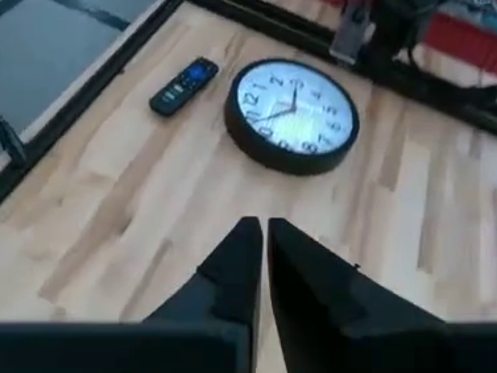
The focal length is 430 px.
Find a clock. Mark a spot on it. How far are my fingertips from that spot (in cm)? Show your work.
Where the fingertips would meet: pixel (267, 241), depth ≈ 11.0 cm
Clock: pixel (290, 110), depth ≈ 70.7 cm
Forward = object depth - fingertip depth = 70.7 - 11.0 = 59.7 cm
Right of the fingertips ≈ 9.4 cm
Down from the fingertips ≈ -11.2 cm
Straight-line distance = √(forward² + right² + down²) = √(59.7² + 9.4² + (-11.2)²) = 61.5 cm
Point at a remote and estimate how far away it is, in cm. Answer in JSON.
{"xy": [187, 83], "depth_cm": 72.6}
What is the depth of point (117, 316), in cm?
47.8
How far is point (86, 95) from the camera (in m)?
0.67
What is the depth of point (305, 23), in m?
0.91
